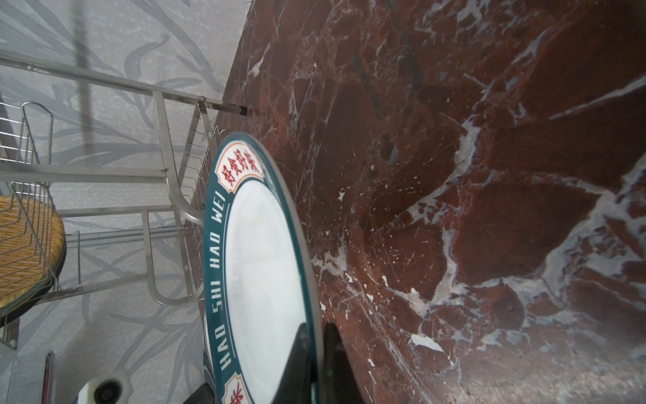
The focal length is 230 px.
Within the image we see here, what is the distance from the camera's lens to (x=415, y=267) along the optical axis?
209 mm

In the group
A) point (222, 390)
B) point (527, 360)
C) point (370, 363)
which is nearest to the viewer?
point (527, 360)

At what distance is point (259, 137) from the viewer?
0.41 meters

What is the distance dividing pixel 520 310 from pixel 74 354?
959mm

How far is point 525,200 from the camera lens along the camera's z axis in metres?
0.15

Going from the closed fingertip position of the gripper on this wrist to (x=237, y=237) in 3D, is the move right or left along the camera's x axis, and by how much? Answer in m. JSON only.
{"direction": "left", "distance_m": 0.069}

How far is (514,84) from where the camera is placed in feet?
0.51

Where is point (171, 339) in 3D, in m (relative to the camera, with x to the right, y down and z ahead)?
(-0.462, 0.409, 0.734)

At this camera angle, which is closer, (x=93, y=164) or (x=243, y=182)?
(x=243, y=182)

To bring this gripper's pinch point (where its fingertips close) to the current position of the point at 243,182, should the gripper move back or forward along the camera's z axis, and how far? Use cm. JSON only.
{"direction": "forward", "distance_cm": 8.2}

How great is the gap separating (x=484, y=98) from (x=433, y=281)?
14.1 cm

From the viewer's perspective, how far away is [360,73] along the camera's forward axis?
247 mm

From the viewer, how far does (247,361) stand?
179 millimetres

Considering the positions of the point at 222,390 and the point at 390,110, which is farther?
the point at 390,110

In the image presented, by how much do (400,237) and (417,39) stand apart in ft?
0.55

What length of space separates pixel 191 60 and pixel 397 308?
0.58 m

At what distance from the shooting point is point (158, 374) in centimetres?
67.3

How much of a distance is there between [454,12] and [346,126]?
0.13 m

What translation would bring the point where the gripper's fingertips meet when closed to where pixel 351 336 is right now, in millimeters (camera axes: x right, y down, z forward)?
(45, 96, 173)

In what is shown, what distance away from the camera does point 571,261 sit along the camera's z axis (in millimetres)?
138

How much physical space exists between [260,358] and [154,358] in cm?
76.2

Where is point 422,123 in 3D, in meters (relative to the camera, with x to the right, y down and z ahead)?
(0.095, -0.066, 0.200)

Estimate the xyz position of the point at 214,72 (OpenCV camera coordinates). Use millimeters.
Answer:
(-230, -283, 522)

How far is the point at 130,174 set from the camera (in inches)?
10.27

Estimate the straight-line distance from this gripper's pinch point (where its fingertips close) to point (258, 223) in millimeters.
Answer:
100

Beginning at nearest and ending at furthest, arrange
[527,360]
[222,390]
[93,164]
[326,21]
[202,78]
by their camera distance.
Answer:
[527,360], [222,390], [326,21], [202,78], [93,164]

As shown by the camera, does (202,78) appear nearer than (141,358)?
Yes
